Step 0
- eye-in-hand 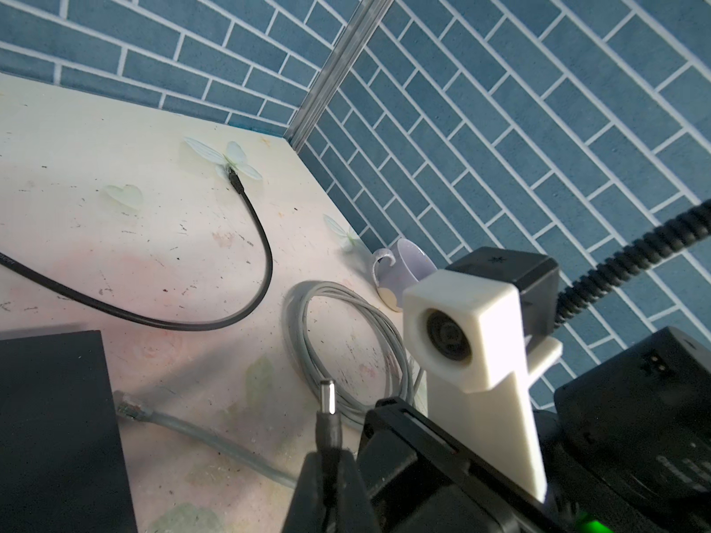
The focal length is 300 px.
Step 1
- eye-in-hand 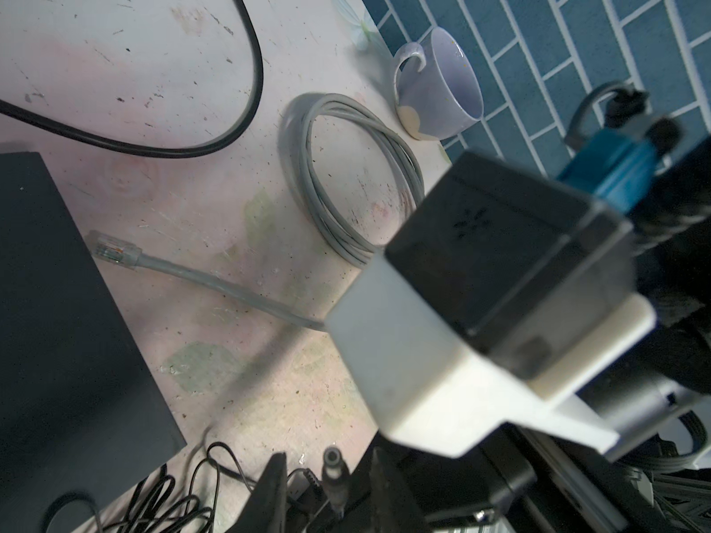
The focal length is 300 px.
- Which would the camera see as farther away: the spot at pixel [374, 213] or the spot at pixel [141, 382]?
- The spot at pixel [374, 213]
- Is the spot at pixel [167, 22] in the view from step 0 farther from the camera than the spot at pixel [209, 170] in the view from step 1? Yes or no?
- Yes
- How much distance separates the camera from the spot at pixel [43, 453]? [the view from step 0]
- 5.2 inches
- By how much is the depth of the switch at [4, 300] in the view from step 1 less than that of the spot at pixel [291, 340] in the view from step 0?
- 8.2 inches
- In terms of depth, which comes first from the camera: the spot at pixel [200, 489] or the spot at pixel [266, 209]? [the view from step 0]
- The spot at pixel [200, 489]
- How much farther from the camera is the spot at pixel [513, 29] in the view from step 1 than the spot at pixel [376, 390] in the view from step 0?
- 4.1 inches
